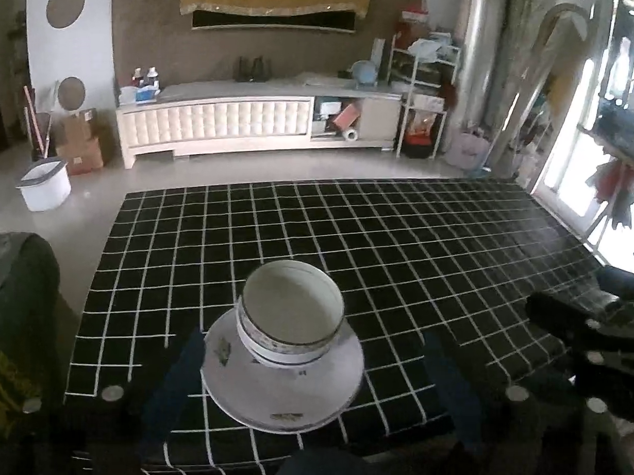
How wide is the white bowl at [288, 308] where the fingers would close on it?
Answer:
84 mm or so.
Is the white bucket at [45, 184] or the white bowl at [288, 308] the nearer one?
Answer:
The white bowl, I think.
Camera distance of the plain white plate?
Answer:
Estimated at 258 mm.
